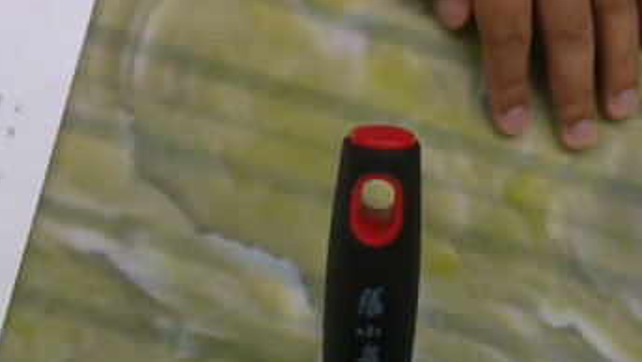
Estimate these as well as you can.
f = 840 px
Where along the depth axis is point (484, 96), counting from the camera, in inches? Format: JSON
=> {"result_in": 15.1}
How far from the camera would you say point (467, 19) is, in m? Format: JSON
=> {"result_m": 0.373}
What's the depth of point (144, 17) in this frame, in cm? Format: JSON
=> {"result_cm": 38.6}
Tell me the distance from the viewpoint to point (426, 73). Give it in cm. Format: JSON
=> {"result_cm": 38.4}
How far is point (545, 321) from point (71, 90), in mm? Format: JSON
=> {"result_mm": 238}
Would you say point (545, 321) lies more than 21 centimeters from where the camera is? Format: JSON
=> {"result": true}
